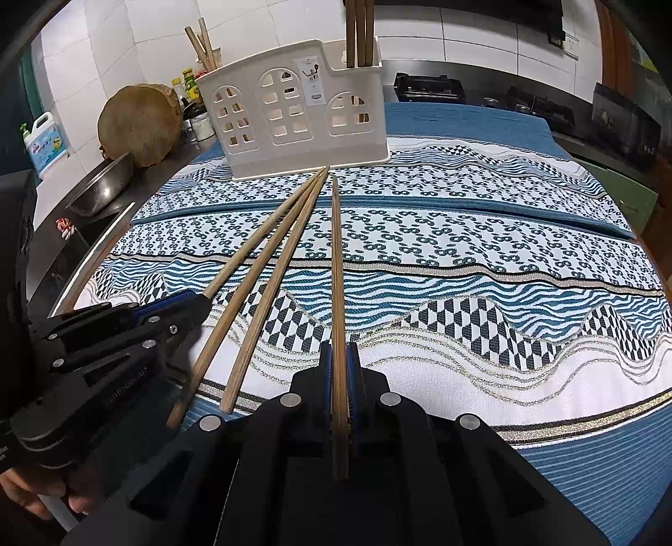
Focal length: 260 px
Of the spot at pixel (367, 404) and the gas stove, which has the smaller depth? Use a full sentence. Answer: Of the spot at pixel (367, 404) and the gas stove, the shallower in depth is the spot at pixel (367, 404).
How far from the camera would you say the spot at pixel (363, 150) is? Use a full sentence. Answer: The distance from the camera to the spot at pixel (363, 150) is 10 inches.
Depth of the spot at pixel (551, 299) from the viewer? Use a full sentence. Answer: The spot at pixel (551, 299) is at a depth of 5 inches.
